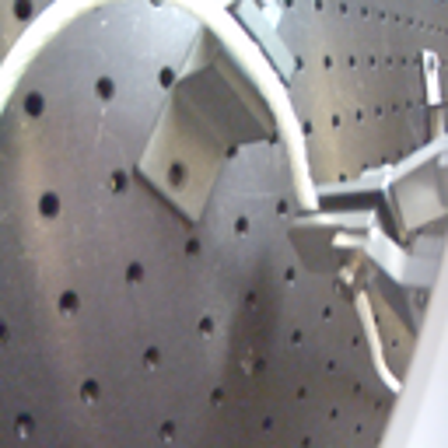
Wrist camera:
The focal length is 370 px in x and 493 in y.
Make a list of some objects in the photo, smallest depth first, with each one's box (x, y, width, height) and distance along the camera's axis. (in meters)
- metal plate: [0, 0, 448, 448], 0.123 m
- metal angle bracket: [136, 0, 158, 224], 0.127 m

